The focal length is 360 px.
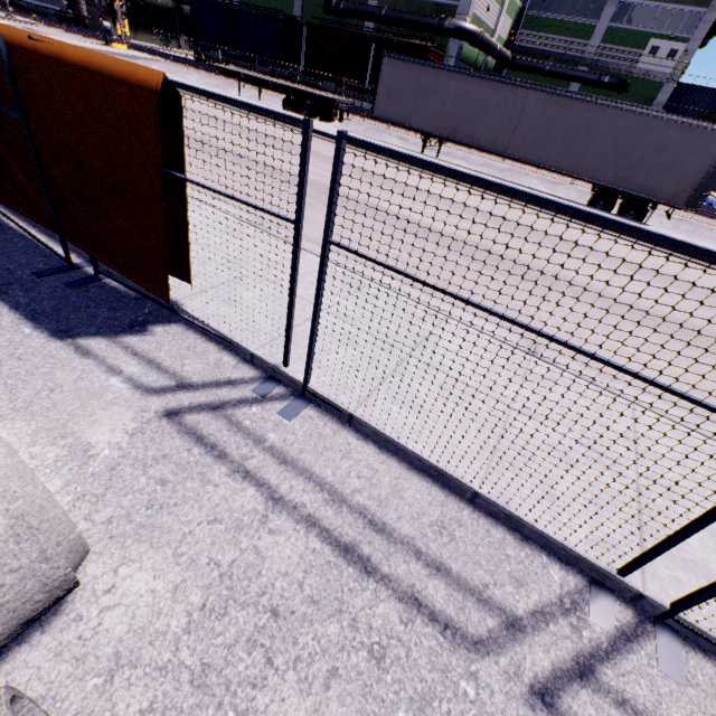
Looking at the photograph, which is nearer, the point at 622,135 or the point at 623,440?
the point at 623,440

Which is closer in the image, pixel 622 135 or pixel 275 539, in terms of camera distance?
pixel 275 539

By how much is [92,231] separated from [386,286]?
145 inches

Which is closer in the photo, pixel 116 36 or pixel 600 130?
pixel 600 130

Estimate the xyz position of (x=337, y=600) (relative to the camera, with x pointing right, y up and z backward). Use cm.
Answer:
(-13, -152, -225)

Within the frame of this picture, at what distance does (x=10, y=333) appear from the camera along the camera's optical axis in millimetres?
3453

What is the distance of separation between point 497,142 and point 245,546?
19971 mm

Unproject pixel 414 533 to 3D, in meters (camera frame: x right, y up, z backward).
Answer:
(0.42, -1.32, -2.69)

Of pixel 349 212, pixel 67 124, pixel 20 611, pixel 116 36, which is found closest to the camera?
pixel 20 611

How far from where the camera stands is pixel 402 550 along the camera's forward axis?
8.43 feet

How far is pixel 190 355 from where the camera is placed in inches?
146

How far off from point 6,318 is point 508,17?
47.9 metres

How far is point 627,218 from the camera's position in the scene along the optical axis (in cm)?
1463

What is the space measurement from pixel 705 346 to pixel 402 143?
2149 cm

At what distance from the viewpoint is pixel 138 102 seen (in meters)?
2.78

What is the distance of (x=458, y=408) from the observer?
364 centimetres

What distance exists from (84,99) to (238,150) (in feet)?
33.0

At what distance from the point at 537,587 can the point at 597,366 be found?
3.98 meters

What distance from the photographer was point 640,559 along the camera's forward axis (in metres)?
2.43

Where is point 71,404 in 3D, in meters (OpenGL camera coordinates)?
(-2.39, -0.39, -2.98)

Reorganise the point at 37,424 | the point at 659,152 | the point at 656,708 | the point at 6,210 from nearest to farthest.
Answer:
the point at 656,708
the point at 37,424
the point at 6,210
the point at 659,152

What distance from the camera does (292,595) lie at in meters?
2.22

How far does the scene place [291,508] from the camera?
2.65 m
